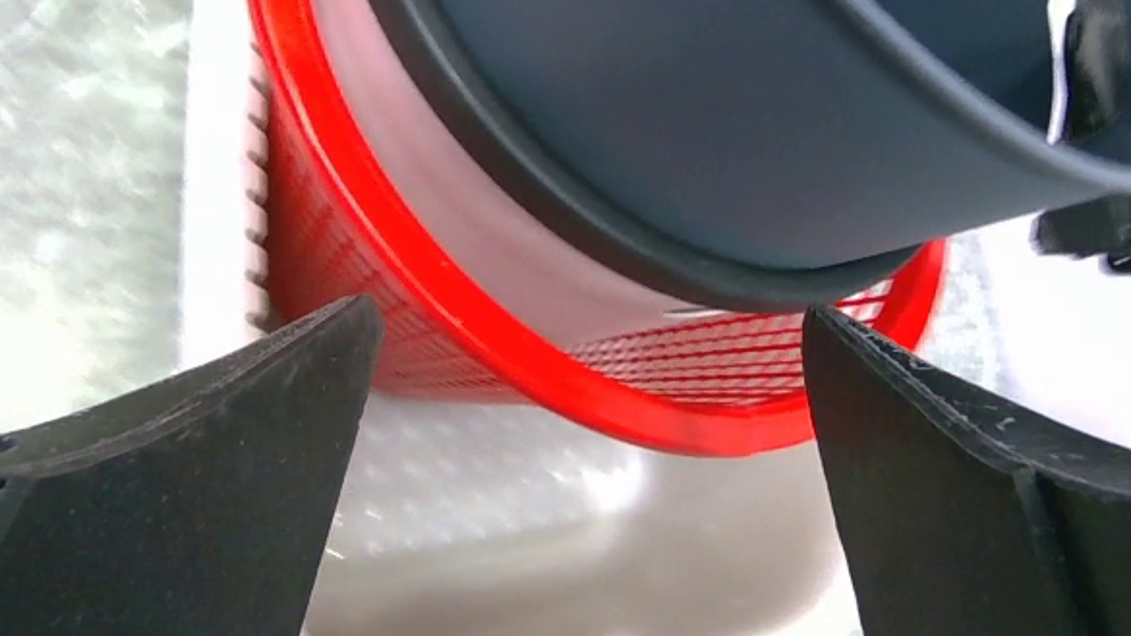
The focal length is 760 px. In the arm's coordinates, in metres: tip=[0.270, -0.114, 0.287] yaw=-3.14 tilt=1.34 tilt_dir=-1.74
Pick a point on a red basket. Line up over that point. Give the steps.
Red basket: pixel (447, 316)
Where the gripper would land: (538, 333)
Error right in the image ≈ -0.021 m
Error up in the image ≈ 0.000 m
Image right, in the arm's axes = (cos(yaw), sin(yaw)) = (cos(-3.14), sin(-3.14)) = (-1.000, -0.002)
Image up, in the arm's axes = (-sin(yaw), cos(yaw)) = (0.002, -1.000)
Move = error right × image right + error up × image up = -0.021 × (-1.000, -0.002) + 0.000 × (0.002, -1.000) = (0.021, 0.000) m
Goal = tip + move = (0.270, -0.114) + (0.021, 0.000) = (0.291, -0.114) m
Distance to move = √(0.021² + 0.000²) = 0.021 m
Lined up before moving (within 0.02 m)? 0.021 ≥ 0.02, so no
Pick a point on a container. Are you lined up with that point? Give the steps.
Container: pixel (774, 8)
Where the gripper would land: (538, 333)
Error right in the image ≈ -0.019 m, after correcting for the viewing angle (in raw pixels, the point is right of the landing spot)
Error up in the image ≈ 0.022 m
Image right, in the arm's axes = (cos(yaw), sin(yaw)) = (cos(-3.14), sin(-3.14)) = (-1.000, -0.002)
Image up, in the arm's axes = (-sin(yaw), cos(yaw)) = (0.002, -1.000)
Move = error right × image right + error up × image up = -0.019 × (-1.000, -0.002) + 0.022 × (0.002, -1.000) = (0.019, -0.022) m
Goal = tip + move = (0.270, -0.114) + (0.019, -0.022) = (0.289, -0.136) m
Distance to move = √(0.019² + (-0.022)²) = 0.029 m
Lined up (within 0.02 m)? 0.029 ≥ 0.02, so no
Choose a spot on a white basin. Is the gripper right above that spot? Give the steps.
White basin: pixel (580, 530)
Where the gripper would land: (538, 333)
Error right in the image ≈ 0.187 m
Error up in the image ≈ -0.033 m
Image right, in the arm's axes = (cos(yaw), sin(yaw)) = (cos(-3.14), sin(-3.14)) = (-1.000, -0.002)
Image up, in the arm's axes = (-sin(yaw), cos(yaw)) = (0.002, -1.000)
Move = error right × image right + error up × image up = 0.187 × (-1.000, -0.002) + (-0.033) × (0.002, -1.000) = (-0.187, 0.033) m
Goal = tip + move = (0.270, -0.114) + (-0.187, 0.033) = (0.083, -0.081) m
Distance to move = √((-0.187)² + 0.033²) = 0.190 m
Lined up (within 0.02 m)? 0.190 ≥ 0.02, so no
